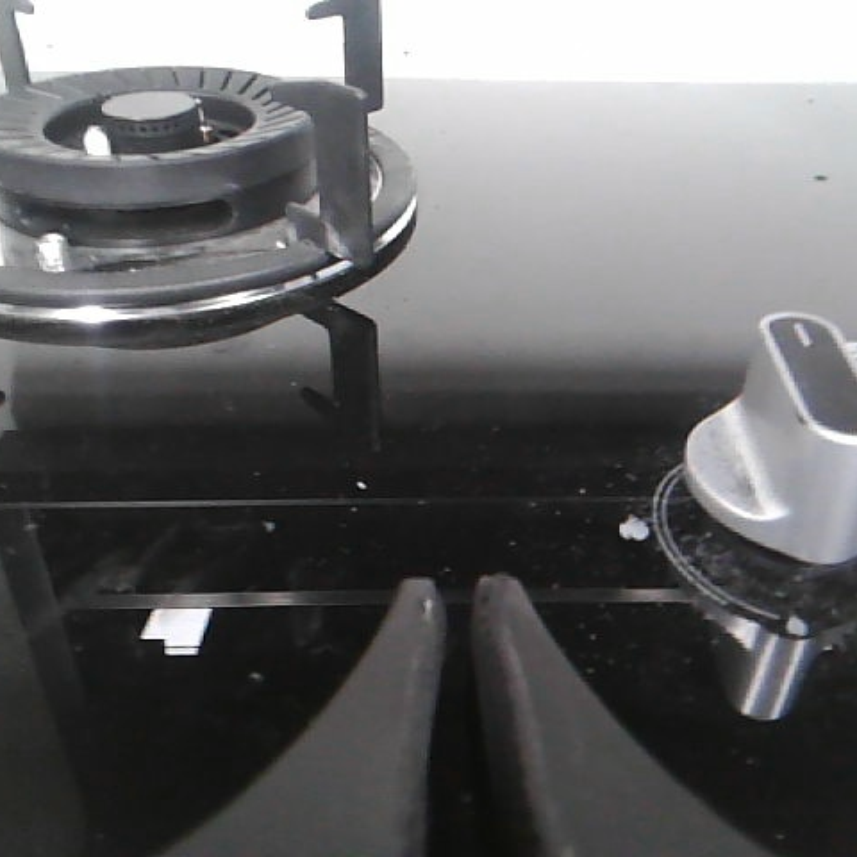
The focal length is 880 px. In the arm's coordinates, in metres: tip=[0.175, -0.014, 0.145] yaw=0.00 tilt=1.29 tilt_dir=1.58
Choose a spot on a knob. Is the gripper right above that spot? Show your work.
Knob: at (791, 468)
Where the gripper would land: (457, 787)
Gap right in the image ~ 0.060 m
Gap up in the image ~ 0.045 m
Image right, in the arm's axes = (cos(yaw), sin(yaw)) = (cos(0.00), sin(0.00)) = (1.000, 0.000)
Image up, in the arm's axes = (-sin(yaw), cos(yaw)) = (0.000, 1.000)
Move = gap right * image right + gap up * image up = 0.060 * (1.000, 0.000) + 0.045 * (0.000, 1.000) = (0.060, 0.045) m
Target = tip + move = (0.175, -0.014) + (0.060, 0.045) = (0.235, 0.031) m
Length of the move = sqrt(0.060**2 + 0.045**2) = 0.075 m
Lined up (within 0.02 m)? 0.075 >= 0.02, so no
